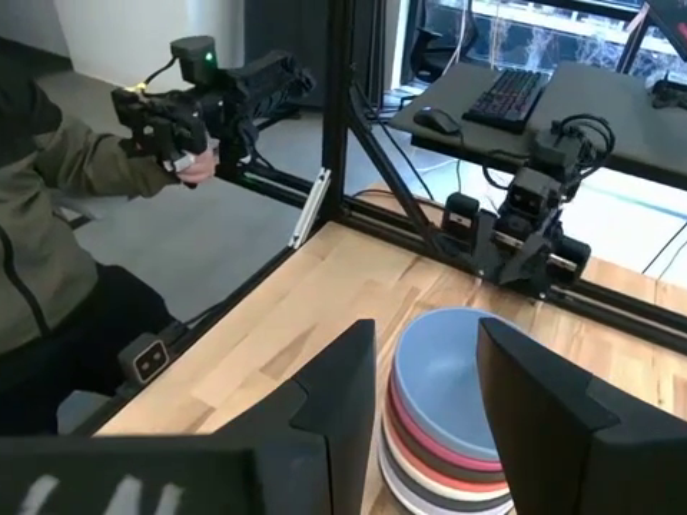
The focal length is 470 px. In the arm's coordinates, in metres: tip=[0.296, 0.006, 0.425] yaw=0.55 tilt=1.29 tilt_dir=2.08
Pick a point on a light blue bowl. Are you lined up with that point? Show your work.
Light blue bowl: pixel (434, 378)
Going straight down, the gripper lands: below the picture
Gap right in the picture ≈ 0.063 m
Gap up in the picture ≈ 0.188 m
Picture right, in the arm's axes = (cos(yaw), sin(yaw)) = (cos(0.55), sin(0.55)) = (0.853, 0.523)
Picture up, in the arm's axes = (-sin(yaw), cos(yaw)) = (-0.523, 0.853)
Move = gap right × picture right + gap up × picture up = 0.063 × (0.853, 0.523) + 0.188 × (-0.523, 0.853) = (-0.045, 0.193) m
Target = tip + move = (0.296, 0.006) + (-0.045, 0.193) = (0.251, 0.199) m
Length of the move = √((-0.045)² + 0.193²) = 0.198 m
Lined up (within 0.02 m)? 0.198 ≥ 0.02, so no
